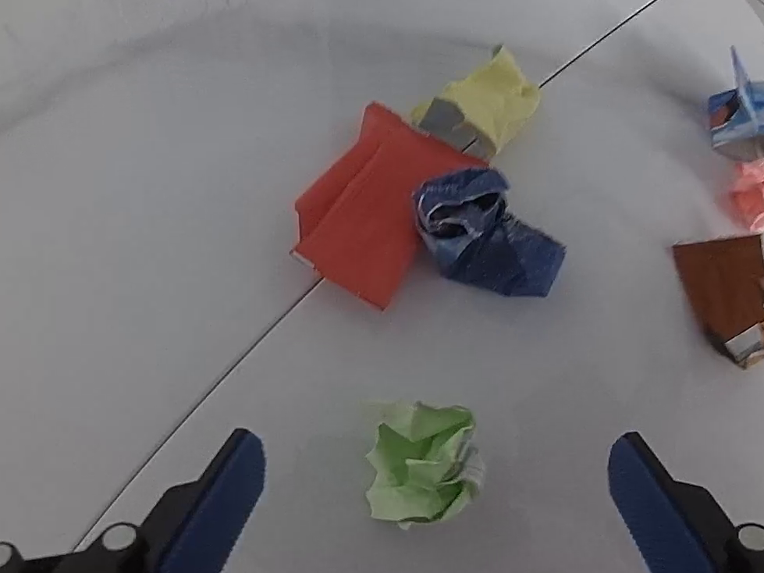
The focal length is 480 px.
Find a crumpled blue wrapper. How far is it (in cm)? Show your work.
Pixel: (487, 234)
Endpoints: (432, 178), (534, 298)
Size in the image = √((534 - 432)² + (298 - 178)²) = 157 px
True size ≈ 5.5 cm
Distance from the camera = focal length · true size / size in the image = 480 · 5.5 / 157 = 16.8 cm
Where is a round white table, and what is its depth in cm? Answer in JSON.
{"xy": [54, 293], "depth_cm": 15.5}
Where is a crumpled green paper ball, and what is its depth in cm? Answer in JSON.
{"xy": [424, 472], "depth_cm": 13.8}
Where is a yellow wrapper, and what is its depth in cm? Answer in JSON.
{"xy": [483, 109], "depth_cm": 18.1}
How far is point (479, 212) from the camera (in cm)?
15.9
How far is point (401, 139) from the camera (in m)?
0.171
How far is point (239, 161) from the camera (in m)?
0.183
